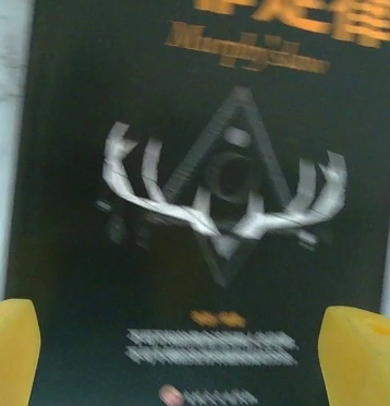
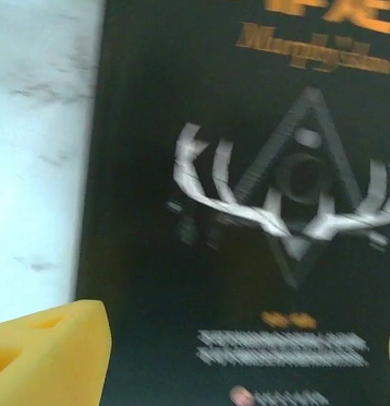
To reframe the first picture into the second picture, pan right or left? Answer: left
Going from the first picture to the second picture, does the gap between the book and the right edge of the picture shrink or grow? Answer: shrink
